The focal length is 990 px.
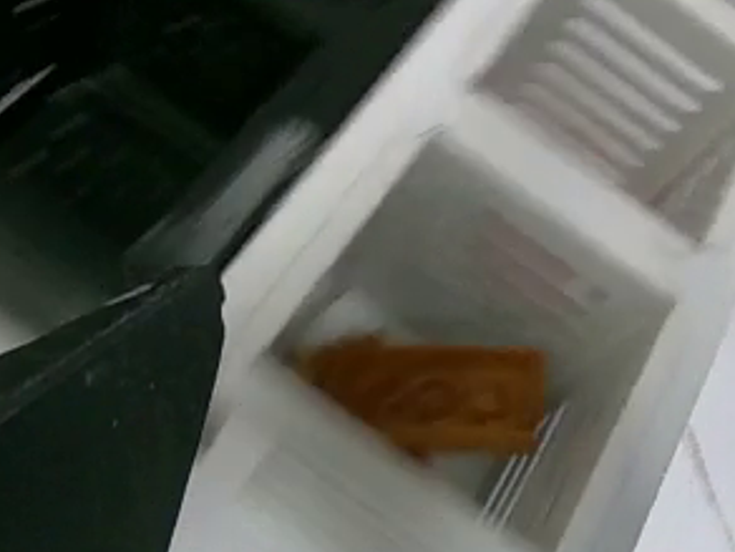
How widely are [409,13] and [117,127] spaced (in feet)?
0.405

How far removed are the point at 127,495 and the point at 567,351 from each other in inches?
7.04

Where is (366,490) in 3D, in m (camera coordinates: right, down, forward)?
(0.000, 0.043, 0.206)

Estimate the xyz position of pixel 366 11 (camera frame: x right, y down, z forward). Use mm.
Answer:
(0, -66, 247)

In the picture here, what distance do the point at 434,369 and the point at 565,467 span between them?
0.065 metres

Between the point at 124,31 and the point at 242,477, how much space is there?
0.134 m

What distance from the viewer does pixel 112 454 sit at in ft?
0.397

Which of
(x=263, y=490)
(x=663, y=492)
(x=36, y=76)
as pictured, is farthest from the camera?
(x=663, y=492)

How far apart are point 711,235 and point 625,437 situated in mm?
62

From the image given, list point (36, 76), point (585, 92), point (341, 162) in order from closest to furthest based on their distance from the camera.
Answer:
point (341, 162)
point (36, 76)
point (585, 92)

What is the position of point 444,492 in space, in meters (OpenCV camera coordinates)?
(0.016, 0.044, 0.206)

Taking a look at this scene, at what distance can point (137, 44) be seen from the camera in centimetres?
30.4

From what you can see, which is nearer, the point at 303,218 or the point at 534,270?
the point at 303,218

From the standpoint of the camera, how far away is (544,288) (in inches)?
10.53

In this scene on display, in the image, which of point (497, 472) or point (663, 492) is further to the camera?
point (663, 492)

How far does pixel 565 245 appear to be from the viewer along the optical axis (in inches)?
9.73

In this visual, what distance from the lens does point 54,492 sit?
0.354 ft

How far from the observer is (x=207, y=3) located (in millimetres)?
260

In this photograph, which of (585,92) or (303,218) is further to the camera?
(585,92)

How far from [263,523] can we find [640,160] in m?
0.175

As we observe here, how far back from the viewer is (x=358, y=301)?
0.333 m

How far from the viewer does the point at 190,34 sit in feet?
0.920

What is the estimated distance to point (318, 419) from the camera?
20.6 cm
